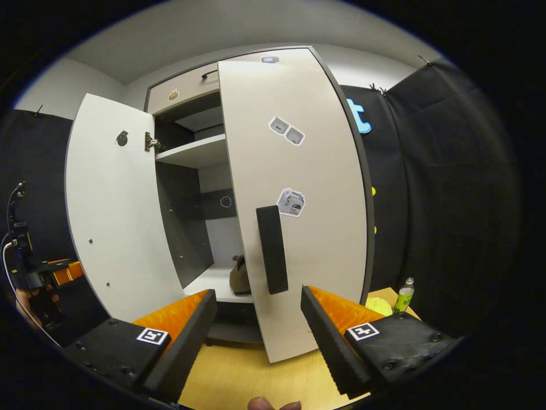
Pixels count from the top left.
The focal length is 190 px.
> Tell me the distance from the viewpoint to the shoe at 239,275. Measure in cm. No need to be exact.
44cm
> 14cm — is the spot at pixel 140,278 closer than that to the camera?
Nope
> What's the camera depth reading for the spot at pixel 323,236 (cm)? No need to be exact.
33cm
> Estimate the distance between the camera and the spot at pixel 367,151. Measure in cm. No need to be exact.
94cm
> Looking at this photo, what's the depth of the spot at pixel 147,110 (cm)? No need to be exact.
36cm
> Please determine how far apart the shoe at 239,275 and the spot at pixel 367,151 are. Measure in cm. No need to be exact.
100cm
